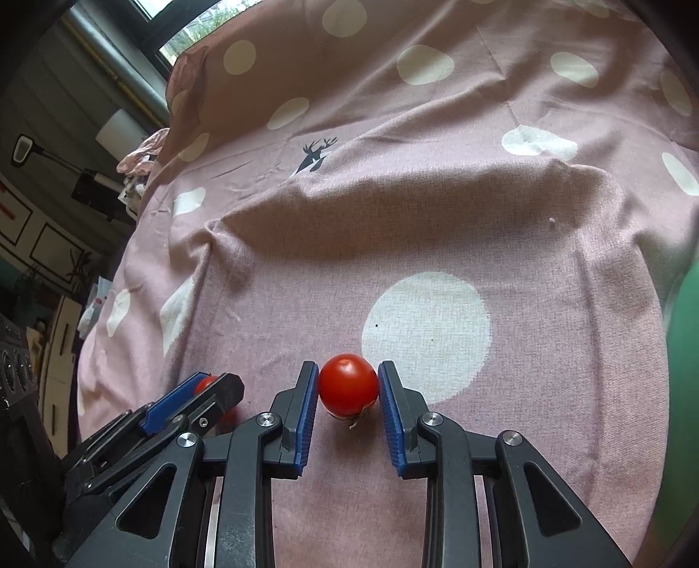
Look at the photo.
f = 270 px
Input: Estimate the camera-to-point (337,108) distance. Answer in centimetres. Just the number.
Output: 25.0
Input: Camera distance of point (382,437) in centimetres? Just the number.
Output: 11.9
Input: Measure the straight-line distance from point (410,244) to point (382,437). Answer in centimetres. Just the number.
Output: 10.7
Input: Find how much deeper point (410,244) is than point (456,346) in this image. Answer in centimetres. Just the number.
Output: 2.8
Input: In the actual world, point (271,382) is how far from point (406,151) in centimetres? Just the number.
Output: 18.6
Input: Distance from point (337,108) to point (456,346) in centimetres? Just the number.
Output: 27.9
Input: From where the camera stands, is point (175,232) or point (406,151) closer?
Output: point (406,151)
